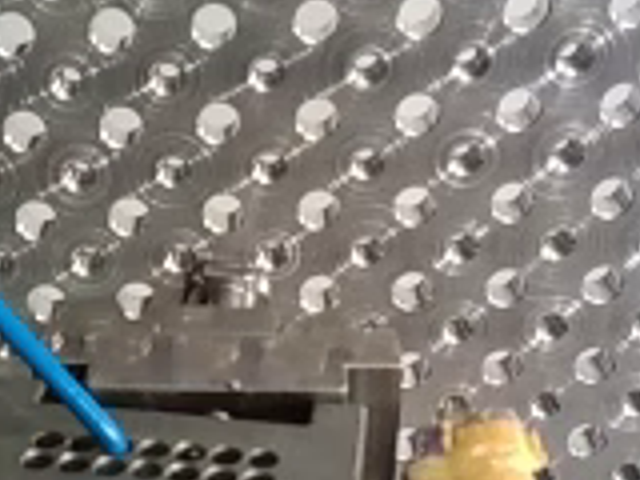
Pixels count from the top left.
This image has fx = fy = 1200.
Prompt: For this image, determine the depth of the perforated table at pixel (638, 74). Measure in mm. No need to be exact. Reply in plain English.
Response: Approximately 248 millimeters.

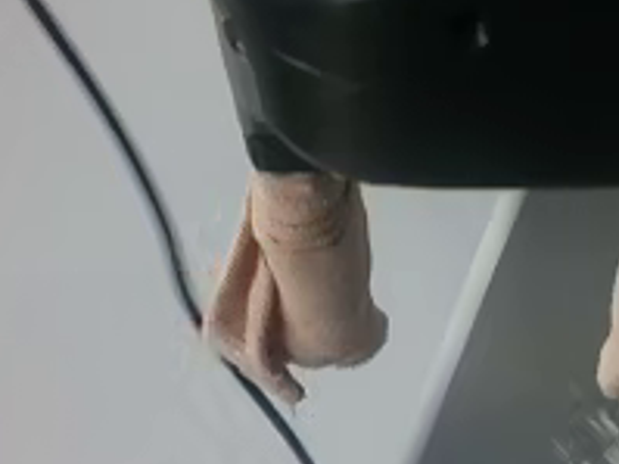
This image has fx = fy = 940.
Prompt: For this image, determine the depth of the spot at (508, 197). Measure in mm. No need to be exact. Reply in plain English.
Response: Approximately 378 millimeters.

